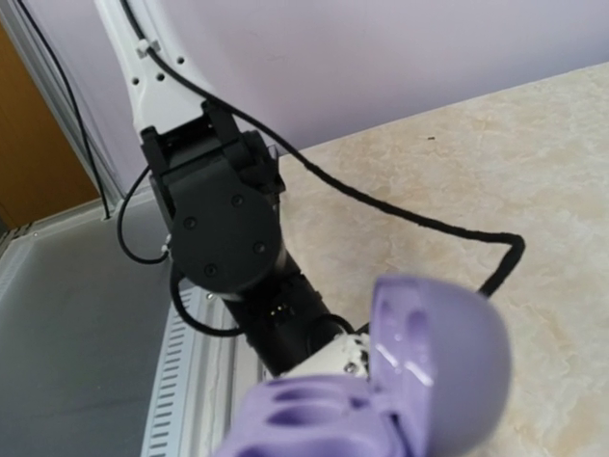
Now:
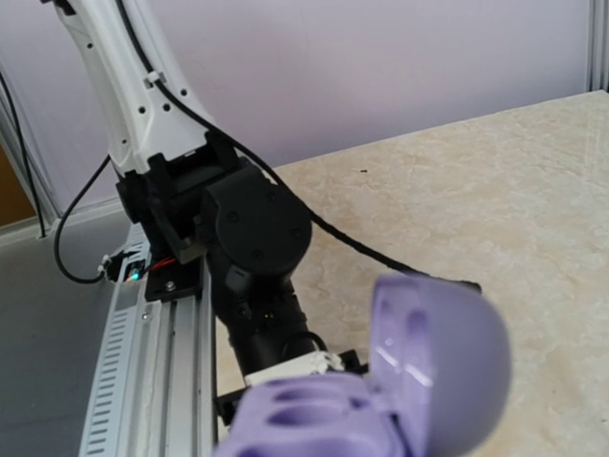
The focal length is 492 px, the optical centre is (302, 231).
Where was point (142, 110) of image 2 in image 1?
moved
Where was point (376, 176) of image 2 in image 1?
[444, 144]
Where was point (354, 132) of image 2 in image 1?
[419, 98]
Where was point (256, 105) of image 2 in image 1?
[316, 75]
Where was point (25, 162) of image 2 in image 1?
[85, 144]
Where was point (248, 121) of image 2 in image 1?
[308, 92]
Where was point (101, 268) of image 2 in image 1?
[165, 248]
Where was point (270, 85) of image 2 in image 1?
[329, 53]
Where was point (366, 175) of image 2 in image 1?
[434, 143]
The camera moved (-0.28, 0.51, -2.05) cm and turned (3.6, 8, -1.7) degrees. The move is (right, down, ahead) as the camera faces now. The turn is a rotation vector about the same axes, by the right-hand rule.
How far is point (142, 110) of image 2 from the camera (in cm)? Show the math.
Match in image 1: it moved, so can't triangulate
Depth by eye ≈ 34.3 cm
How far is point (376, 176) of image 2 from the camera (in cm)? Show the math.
Match in image 1: (444, 144)
Lens distortion: small
Without the rotation = (444, 144) rotated by (-3.6, -8, 1.7) degrees = (373, 181)
Disparity in y = 181 - 176 = 5 px, too small to triangulate
Depth by eye ≈ 69.3 cm
